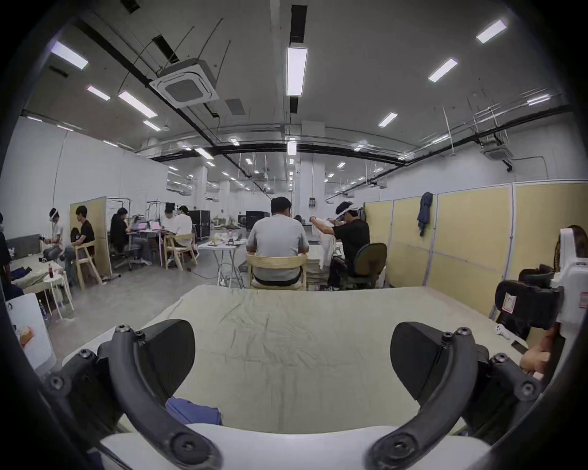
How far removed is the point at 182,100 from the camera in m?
2.19

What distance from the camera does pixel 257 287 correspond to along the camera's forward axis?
4.866ft

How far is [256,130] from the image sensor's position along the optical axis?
19.508 ft

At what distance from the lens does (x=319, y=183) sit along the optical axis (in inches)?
265.32

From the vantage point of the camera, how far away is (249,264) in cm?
156.5

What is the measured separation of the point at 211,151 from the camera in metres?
5.74

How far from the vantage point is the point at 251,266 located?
1.56 meters

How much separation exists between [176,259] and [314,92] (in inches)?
244.94

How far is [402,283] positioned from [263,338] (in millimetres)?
2158

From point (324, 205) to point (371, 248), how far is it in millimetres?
5307

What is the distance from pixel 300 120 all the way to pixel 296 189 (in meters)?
3.10

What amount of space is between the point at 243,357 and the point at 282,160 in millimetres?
7458

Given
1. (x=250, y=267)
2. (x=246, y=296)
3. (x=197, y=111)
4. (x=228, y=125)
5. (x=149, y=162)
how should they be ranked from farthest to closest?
1. (x=228, y=125)
2. (x=197, y=111)
3. (x=149, y=162)
4. (x=250, y=267)
5. (x=246, y=296)

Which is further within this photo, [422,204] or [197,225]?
[197,225]

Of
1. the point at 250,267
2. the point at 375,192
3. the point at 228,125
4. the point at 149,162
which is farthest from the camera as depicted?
the point at 228,125

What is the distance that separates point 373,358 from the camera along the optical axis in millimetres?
544

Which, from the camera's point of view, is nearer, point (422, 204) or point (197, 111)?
point (422, 204)

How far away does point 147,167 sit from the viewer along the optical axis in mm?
4121

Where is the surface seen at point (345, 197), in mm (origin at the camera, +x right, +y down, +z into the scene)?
(2288, -1715, 7372)

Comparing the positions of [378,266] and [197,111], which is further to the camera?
[197,111]

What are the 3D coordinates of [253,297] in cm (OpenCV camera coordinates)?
(-27.4, 41.8, 111.2)

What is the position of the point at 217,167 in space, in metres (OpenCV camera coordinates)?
(-3.433, -3.085, 6.951)

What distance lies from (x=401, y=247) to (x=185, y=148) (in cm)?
811.5
